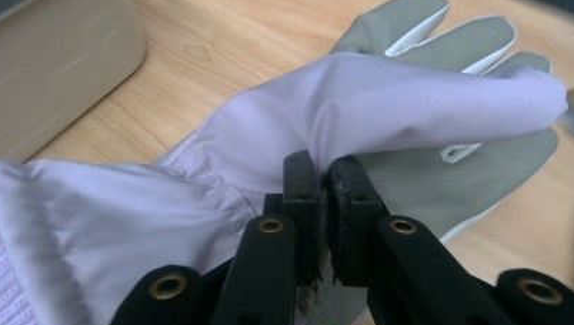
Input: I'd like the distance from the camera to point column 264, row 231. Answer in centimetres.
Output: Roughly 6.7cm.
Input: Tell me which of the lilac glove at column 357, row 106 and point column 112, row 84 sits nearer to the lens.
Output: The lilac glove at column 357, row 106 is closer.
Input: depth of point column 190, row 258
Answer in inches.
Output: It's roughly 4.7in from the lens.
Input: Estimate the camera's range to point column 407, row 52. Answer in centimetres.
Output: Roughly 15.6cm from the viewpoint.
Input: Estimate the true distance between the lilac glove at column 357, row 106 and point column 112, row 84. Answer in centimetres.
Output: Straight line: 16.4cm.
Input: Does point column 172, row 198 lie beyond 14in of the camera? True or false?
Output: False
